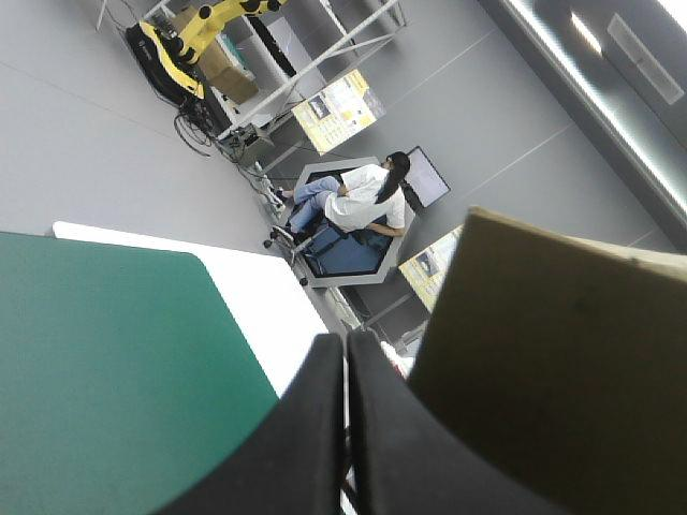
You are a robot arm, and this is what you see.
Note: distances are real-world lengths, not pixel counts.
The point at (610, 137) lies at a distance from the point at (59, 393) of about 14.6 feet.
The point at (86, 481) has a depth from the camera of 1.6 feet.
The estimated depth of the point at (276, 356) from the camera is 4.9 feet.
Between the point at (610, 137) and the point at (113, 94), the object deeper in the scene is the point at (610, 137).
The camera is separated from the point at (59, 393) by 1.8 feet.
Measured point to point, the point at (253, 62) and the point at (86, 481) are 15.9 feet apart.
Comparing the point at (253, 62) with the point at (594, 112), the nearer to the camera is the point at (594, 112).
